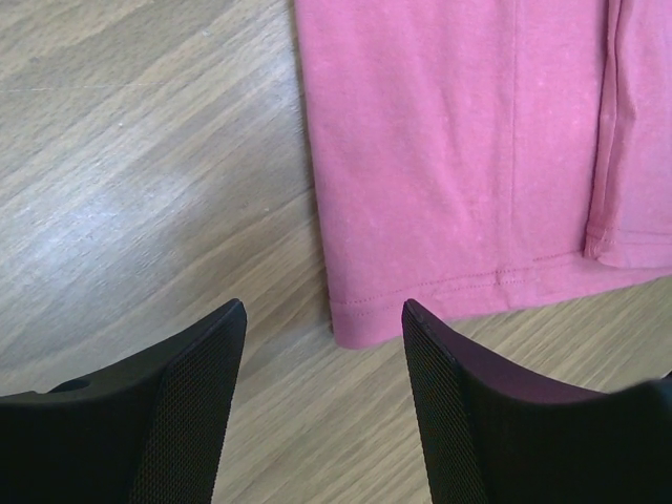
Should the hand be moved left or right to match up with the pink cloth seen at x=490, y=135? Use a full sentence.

Relative to the end effector, the pink cloth seen at x=490, y=135 falls on the right.

